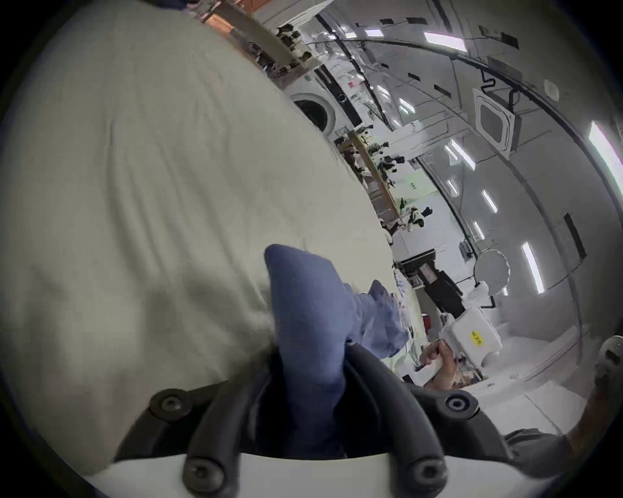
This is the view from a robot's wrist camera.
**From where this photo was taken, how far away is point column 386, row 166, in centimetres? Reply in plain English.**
The range from the camera to point column 386, row 166 is 401.8 centimetres.

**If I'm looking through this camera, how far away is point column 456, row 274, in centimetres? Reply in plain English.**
The z-distance from the camera to point column 456, row 274 is 653.9 centimetres.

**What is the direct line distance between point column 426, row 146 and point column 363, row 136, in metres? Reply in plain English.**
The distance of point column 426, row 146 from point column 363, row 136 is about 2.524 metres.

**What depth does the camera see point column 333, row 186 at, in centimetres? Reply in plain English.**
Point column 333, row 186 lies at roughly 53.9 centimetres from the camera.

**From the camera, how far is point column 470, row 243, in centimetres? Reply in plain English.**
The depth of point column 470, row 243 is 660.1 centimetres.

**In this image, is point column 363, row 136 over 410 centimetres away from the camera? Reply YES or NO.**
YES

